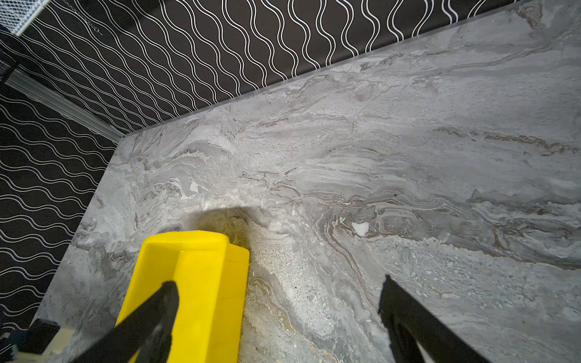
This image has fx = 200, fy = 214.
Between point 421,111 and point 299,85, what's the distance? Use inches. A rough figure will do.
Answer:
It's about 9 inches.
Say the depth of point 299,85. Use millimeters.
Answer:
442 millimeters from the camera.
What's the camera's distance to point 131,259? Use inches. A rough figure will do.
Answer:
That's 18 inches.
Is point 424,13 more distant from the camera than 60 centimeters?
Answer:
No
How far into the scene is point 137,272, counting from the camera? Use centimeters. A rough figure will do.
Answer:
It's 32 centimeters away.
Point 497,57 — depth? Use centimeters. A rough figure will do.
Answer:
About 28 centimeters from the camera.
